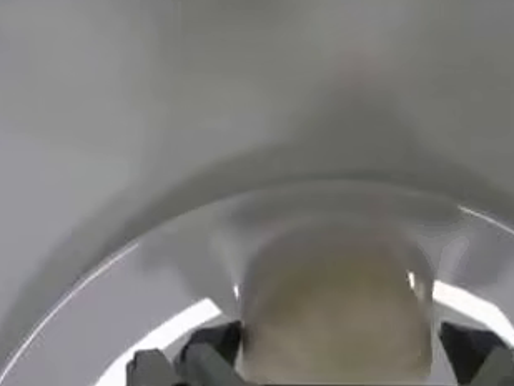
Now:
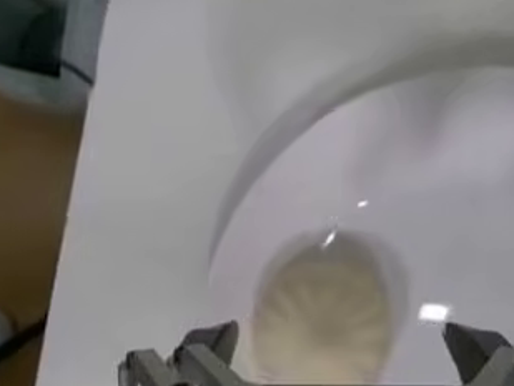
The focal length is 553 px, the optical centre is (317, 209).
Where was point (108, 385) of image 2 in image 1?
out of view
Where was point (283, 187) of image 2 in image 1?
out of view
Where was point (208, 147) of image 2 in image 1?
out of view
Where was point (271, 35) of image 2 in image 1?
out of view
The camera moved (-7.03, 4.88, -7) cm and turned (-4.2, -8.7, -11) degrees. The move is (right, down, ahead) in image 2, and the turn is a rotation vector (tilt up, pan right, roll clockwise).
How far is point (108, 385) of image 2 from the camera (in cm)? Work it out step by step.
In image 1: out of view, so can't triangulate
Depth ≈ 33.8 cm
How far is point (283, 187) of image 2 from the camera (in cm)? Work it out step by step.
In image 1: out of view, so can't triangulate
Depth ≈ 30.5 cm
